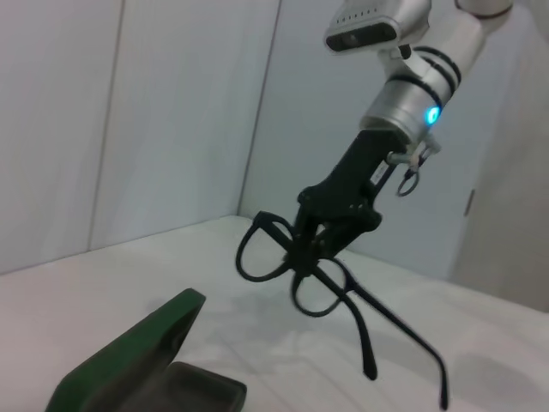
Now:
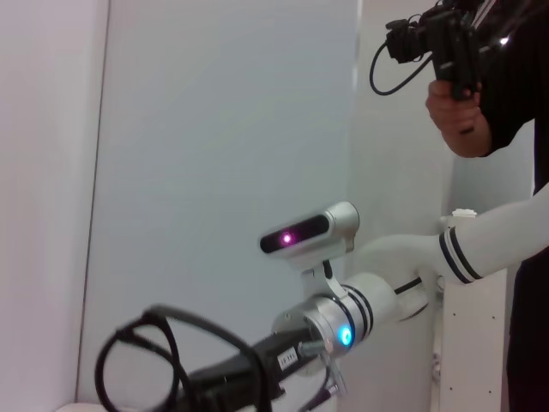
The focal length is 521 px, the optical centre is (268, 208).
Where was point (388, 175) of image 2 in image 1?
out of view
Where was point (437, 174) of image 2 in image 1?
out of view
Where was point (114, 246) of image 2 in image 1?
[282, 92]
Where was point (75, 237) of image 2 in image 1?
[252, 78]
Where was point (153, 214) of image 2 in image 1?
[319, 66]
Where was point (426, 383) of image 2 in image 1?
out of view
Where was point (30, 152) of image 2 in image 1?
out of view
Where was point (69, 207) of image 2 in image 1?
[250, 51]
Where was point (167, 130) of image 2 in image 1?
out of view
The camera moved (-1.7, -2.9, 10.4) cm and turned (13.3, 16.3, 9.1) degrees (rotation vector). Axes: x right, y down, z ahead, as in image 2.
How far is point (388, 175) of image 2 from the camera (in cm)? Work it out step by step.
Match in image 1: out of view, so can't triangulate
Depth by eye: about 184.1 cm
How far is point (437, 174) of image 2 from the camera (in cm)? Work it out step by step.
Match in image 1: out of view, so can't triangulate
Depth by eye: about 181.8 cm
